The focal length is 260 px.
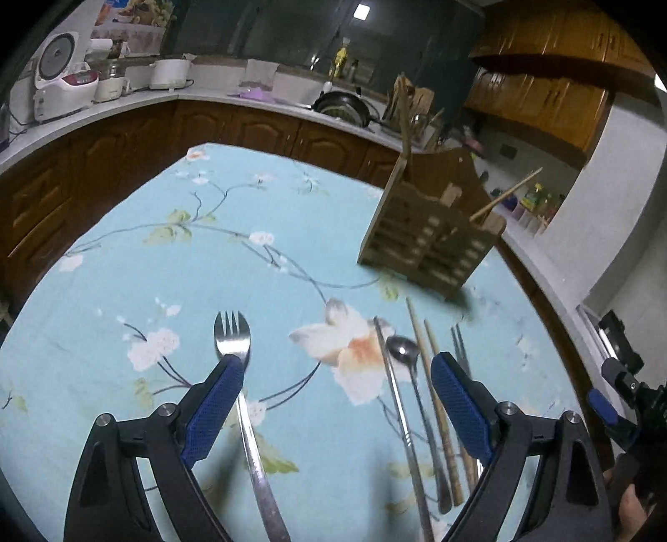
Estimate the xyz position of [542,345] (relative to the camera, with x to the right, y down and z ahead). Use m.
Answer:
(0.359, 0.103, 0.335)

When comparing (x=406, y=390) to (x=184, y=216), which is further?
(x=184, y=216)

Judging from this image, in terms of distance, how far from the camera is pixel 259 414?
159 mm

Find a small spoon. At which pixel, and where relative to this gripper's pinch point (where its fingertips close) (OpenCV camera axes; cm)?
(403,350), offset (6.7, 2.8, 11.2)

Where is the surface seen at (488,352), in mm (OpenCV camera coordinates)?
(193, 84, 279)

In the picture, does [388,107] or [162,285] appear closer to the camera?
[162,285]

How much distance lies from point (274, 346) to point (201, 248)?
0.462ft

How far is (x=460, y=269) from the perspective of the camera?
1.026 feet

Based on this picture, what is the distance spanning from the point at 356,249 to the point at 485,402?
29.7 cm

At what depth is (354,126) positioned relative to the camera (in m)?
1.134

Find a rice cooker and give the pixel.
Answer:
(63, 79)

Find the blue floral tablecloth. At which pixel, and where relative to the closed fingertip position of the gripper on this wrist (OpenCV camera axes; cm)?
[188, 267], offset (-14.5, -5.3, 9.8)

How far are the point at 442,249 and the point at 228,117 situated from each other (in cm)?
123.5

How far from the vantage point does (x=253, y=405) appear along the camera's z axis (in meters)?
0.161

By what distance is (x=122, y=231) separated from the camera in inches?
8.82

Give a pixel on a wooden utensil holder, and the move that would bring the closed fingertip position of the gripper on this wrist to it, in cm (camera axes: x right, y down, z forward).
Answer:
(428, 238), offset (11.3, -9.1, 16.4)

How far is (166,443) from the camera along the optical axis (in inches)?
2.02

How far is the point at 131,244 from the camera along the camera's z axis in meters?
0.217

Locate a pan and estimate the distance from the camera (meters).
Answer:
(342, 106), 1.152 meters

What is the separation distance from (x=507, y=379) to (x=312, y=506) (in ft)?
0.859

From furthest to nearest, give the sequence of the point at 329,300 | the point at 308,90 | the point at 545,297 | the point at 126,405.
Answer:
the point at 308,90 → the point at 545,297 → the point at 329,300 → the point at 126,405

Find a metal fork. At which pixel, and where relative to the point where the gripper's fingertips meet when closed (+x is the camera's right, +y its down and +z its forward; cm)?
(233, 341), offset (-8.0, 0.9, 6.1)

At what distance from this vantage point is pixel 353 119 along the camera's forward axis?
1.196 meters
